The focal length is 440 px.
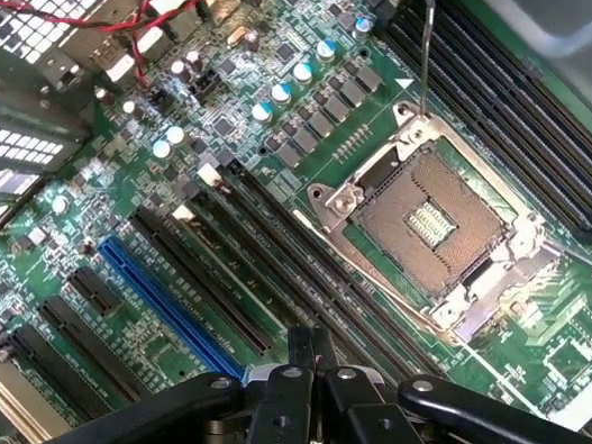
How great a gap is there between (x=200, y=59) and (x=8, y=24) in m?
0.078

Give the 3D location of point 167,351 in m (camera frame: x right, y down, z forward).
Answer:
(-0.062, 0.062, 0.210)

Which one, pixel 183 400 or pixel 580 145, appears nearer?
pixel 183 400

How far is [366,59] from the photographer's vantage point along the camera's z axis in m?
0.208

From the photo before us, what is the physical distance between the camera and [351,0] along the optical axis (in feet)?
0.683

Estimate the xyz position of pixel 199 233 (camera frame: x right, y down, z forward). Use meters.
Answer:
(-0.045, 0.005, 0.205)

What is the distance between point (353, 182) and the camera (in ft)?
0.672

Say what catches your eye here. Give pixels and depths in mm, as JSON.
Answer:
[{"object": "green motherboard", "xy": [254, 201], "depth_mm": 208}]

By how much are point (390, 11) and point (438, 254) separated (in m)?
0.110

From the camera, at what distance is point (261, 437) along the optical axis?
8.0 centimetres

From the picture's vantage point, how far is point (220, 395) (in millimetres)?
99

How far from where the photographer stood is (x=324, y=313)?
207 mm

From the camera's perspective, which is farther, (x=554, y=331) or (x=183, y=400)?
(x=554, y=331)

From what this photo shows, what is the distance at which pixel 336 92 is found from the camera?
0.682ft

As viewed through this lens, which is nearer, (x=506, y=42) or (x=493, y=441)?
(x=493, y=441)

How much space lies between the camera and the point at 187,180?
20.6 cm

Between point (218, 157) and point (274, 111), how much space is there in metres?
0.039

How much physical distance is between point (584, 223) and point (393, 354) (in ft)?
0.347
